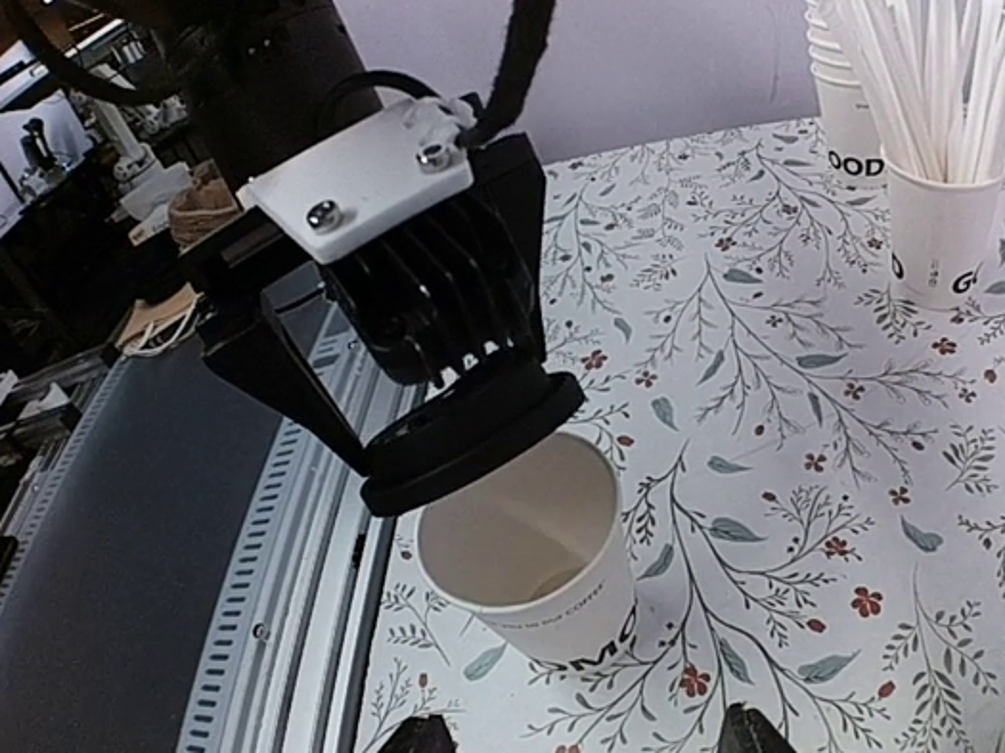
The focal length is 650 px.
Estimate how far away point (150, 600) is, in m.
0.421
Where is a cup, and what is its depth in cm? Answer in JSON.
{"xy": [940, 221], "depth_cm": 35.6}
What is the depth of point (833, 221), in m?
0.514
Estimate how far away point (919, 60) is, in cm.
33.7
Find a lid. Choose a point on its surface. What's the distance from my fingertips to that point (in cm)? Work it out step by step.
Where the fingertips would meet: pixel (580, 743), depth ≈ 9.3 cm
Lid: pixel (506, 405), depth ≈ 20.0 cm
Ahead = object depth - fingertip depth = 20.0 - 9.3 = 10.7 cm
Right of the fingertips ≈ -2.1 cm
Down from the fingertips ≈ -5.4 cm
Straight-line distance = √(ahead² + right² + down²) = √(10.7² + (-2.1)² + (-5.4)²) = 12.2 cm
